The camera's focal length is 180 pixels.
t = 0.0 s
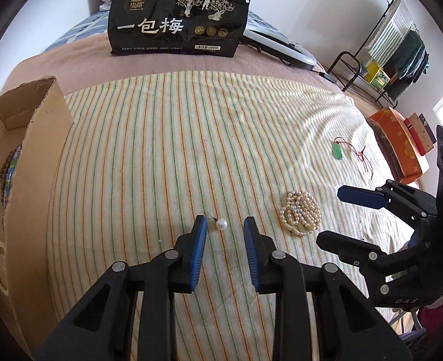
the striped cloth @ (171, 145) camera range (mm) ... 158
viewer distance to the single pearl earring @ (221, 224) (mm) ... 134
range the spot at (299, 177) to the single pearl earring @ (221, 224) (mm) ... 105
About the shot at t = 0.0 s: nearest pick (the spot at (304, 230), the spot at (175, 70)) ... spot at (304, 230)
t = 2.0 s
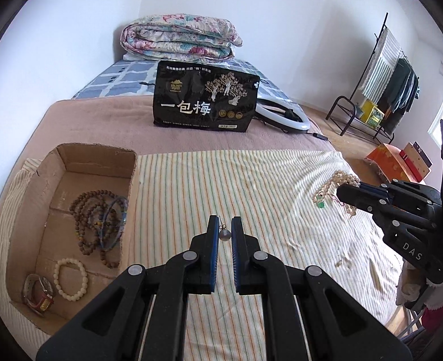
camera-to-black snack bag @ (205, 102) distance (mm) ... 367
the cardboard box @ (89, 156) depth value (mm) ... 221
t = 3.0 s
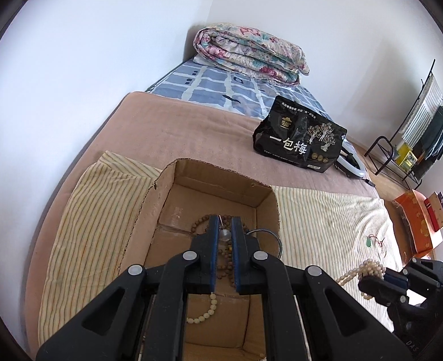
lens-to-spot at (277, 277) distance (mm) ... 65
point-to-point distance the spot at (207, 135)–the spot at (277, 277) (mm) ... 390
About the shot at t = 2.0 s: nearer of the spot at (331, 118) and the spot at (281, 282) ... spot at (281, 282)
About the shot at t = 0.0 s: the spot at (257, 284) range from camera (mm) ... 66
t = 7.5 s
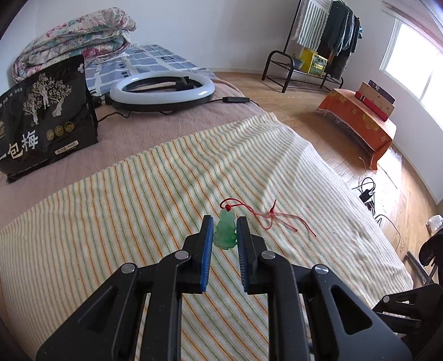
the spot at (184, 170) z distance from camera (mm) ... 225
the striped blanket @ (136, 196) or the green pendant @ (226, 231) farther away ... striped blanket
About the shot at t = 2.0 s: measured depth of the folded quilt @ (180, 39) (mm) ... 771
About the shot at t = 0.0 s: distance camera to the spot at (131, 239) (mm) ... 115
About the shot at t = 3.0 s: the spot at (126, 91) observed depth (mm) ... 418
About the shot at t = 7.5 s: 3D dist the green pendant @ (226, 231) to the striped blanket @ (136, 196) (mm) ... 124
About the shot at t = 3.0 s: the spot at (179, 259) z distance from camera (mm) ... 77
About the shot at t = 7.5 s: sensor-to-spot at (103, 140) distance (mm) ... 240
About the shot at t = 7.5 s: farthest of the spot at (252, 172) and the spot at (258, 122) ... spot at (258, 122)
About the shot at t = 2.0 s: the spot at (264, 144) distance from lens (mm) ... 430
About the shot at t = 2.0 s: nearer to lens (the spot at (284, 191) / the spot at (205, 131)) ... spot at (284, 191)
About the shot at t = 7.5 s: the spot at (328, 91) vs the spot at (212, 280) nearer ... spot at (212, 280)
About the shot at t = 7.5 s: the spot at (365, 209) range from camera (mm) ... 252
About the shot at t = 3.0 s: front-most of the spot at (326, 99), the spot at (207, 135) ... spot at (207, 135)
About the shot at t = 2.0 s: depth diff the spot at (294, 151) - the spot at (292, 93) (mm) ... -1271
